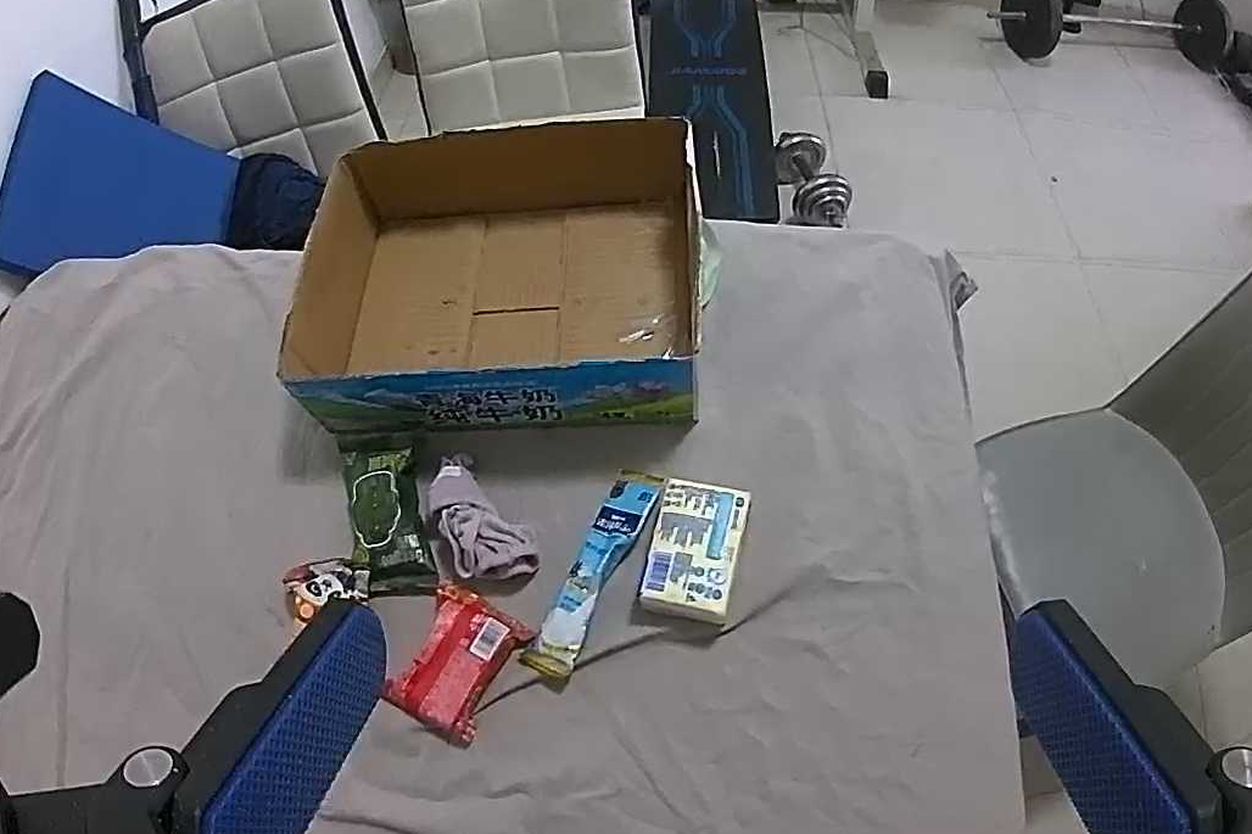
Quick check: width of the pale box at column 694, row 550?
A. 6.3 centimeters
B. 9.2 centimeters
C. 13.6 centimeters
A. 6.3 centimeters

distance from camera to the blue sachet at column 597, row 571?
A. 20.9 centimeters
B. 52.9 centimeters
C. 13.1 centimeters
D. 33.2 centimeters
B. 52.9 centimeters

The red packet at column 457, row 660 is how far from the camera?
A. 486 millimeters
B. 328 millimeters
A. 486 millimeters

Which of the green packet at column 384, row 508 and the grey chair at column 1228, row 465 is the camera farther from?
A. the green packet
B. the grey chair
B. the grey chair

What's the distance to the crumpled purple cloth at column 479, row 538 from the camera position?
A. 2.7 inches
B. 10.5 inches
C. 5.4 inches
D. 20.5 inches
D. 20.5 inches

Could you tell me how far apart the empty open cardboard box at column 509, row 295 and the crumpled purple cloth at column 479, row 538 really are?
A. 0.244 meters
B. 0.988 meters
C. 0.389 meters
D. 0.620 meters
A. 0.244 meters

